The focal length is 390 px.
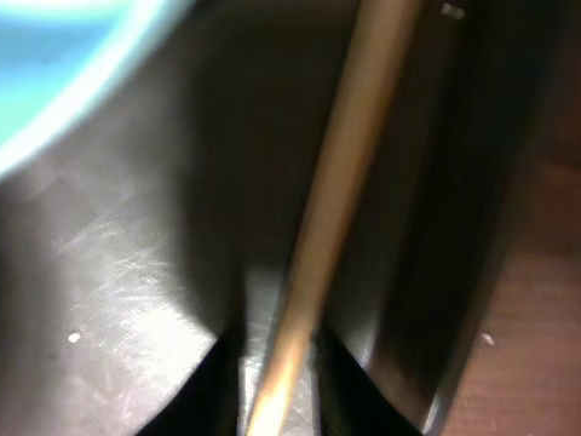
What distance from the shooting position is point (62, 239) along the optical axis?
86mm

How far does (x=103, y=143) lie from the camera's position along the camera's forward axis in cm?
8.0

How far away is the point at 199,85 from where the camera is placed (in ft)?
0.253

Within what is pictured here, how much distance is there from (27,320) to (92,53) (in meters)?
0.066

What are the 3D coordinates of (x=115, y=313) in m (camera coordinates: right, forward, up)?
(-0.043, 0.094, -0.023)

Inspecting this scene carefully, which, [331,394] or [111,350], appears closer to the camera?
[331,394]

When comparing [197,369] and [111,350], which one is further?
[111,350]

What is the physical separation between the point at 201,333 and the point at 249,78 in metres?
0.061

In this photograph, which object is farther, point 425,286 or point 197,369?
point 425,286

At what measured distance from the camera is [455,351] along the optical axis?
0.103 m

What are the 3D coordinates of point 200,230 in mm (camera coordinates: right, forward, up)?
(-20, 87, -3)

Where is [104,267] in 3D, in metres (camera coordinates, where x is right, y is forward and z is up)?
(-0.043, 0.089, -0.011)

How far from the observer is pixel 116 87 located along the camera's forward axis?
0.250 ft

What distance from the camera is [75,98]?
7.4cm

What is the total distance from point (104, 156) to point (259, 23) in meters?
0.042

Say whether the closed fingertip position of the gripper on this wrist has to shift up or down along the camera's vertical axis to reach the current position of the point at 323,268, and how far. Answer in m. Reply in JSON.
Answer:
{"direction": "up", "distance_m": 0.023}

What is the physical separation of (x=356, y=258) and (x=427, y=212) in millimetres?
19

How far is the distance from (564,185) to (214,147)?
77mm

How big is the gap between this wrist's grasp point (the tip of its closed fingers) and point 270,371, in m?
0.006

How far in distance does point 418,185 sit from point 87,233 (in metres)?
0.074

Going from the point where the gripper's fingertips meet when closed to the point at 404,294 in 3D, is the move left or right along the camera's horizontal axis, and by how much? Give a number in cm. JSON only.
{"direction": "right", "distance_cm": 3.3}

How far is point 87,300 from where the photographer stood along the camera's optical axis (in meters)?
0.092

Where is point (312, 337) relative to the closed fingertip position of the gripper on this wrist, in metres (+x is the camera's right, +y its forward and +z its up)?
(0.011, 0.003, 0.005)

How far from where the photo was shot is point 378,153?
84mm

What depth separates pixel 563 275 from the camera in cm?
9.7
